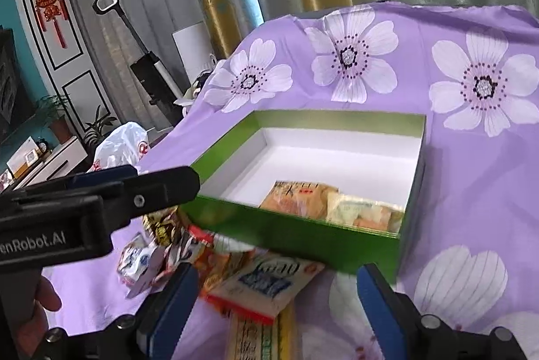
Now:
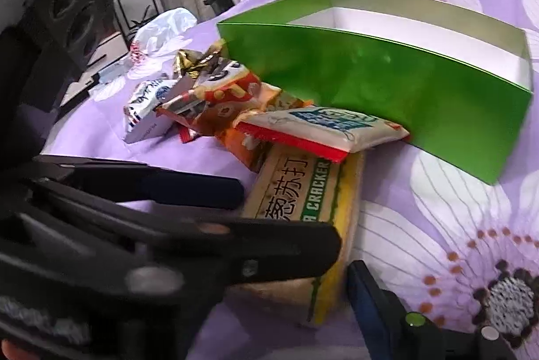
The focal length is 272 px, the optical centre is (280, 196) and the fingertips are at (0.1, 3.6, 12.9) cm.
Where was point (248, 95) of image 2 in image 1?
[209, 267]
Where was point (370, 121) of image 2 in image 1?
[293, 272]
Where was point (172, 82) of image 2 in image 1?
[150, 250]
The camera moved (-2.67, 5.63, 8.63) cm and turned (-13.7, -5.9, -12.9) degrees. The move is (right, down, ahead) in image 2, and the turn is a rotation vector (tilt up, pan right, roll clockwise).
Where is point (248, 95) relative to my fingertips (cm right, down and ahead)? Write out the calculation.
Match in image 1: (209, 267)
Lens distortion: too large to triangulate
Depth ≈ 16.6 cm
Right of the camera ≈ -2.1 cm
Down from the camera ≈ -6.5 cm
Offset = (right, down, depth) - fingertips = (-2.1, -6.5, 16.6) - (0.1, 3.6, 12.9) = (-2.2, -10.1, 3.7) cm
Would closing now pinch that exact spot? no
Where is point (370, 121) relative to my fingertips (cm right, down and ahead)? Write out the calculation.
Match in image 1: (293, 272)
Lens distortion: too large to triangulate
Depth ≈ 14.6 cm
Right of the camera ≈ 5.2 cm
Down from the camera ≈ -4.3 cm
Offset = (right, down, depth) - fingertips = (5.2, -4.3, 14.6) - (0.1, 3.6, 12.9) = (5.1, -7.9, 1.7) cm
Would closing now pinch that exact spot? no
